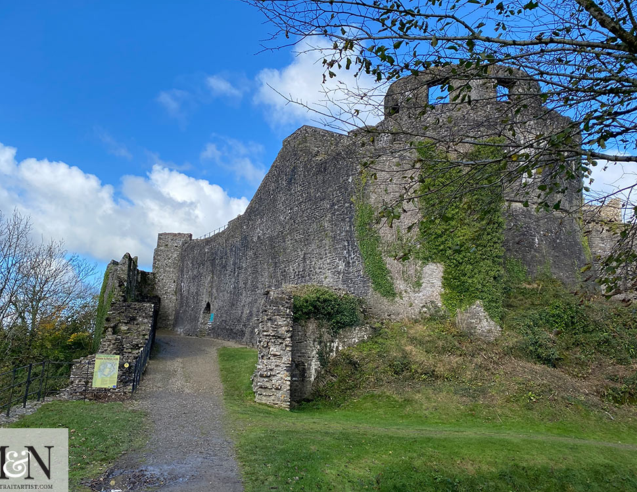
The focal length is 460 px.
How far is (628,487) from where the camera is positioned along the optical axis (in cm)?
867

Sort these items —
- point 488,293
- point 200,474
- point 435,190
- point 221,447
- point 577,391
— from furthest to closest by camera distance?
point 488,293, point 577,391, point 221,447, point 200,474, point 435,190

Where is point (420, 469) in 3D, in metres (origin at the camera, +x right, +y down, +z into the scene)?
(1.76, 3.87, 8.10)

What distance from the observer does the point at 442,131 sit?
1710 cm

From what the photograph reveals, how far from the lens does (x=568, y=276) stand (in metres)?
17.3

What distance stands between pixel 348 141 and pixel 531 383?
11.7 metres

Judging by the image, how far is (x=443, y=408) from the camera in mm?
12028

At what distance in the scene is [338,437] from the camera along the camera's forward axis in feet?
30.2

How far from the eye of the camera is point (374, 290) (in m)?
17.0

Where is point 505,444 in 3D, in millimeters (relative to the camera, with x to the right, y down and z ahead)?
(3737, 3965, 9397)

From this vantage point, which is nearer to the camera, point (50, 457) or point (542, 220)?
point (50, 457)

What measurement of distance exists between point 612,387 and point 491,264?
4.83m

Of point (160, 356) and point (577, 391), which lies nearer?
point (577, 391)

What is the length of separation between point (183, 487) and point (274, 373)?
7.33 meters

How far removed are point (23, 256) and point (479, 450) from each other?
56.7 ft

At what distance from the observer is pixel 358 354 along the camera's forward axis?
48.3ft

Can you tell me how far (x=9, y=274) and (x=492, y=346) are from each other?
54.6 ft

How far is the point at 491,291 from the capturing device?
15.3 metres

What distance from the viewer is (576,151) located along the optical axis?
15.8 ft

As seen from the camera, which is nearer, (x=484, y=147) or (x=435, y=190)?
(x=435, y=190)

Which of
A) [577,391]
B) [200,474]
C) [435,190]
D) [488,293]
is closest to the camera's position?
[435,190]

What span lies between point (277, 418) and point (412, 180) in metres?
7.53

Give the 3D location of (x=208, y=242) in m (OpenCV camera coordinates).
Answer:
(-8.06, -0.27, 33.61)
